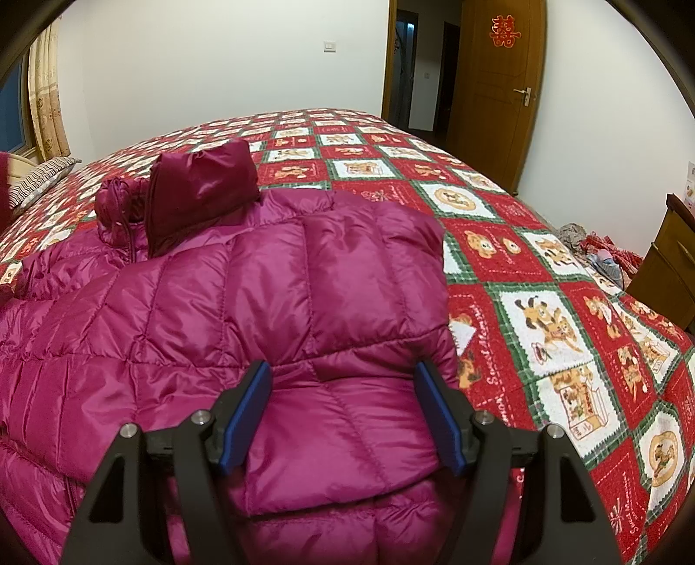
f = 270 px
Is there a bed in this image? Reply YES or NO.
YES
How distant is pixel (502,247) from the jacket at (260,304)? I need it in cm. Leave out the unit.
20.7
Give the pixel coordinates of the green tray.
no green tray visible
